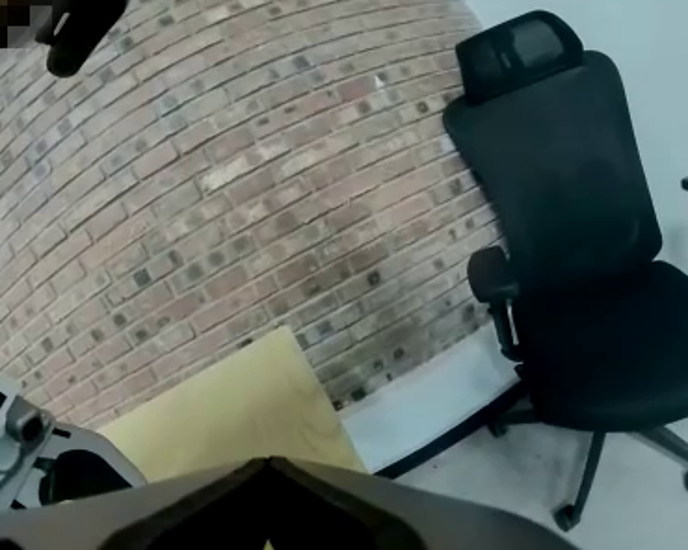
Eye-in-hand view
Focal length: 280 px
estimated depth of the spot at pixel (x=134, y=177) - 55.8 cm
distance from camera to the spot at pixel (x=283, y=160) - 67.6 cm
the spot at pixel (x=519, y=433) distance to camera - 84.9 cm
